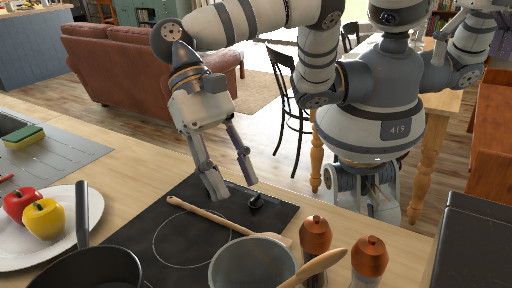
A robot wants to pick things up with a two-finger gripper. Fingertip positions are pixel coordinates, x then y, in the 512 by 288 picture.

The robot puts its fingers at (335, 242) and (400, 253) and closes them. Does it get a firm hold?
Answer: Yes

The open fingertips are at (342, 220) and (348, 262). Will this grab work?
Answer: No

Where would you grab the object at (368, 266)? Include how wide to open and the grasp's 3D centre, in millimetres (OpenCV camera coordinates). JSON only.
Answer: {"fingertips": [[342, 263], [398, 252]], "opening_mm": 83, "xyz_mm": [156, 155, 449]}

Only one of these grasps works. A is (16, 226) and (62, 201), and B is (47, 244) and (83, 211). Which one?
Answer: A

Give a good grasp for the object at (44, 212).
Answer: [[20, 230], [60, 199]]

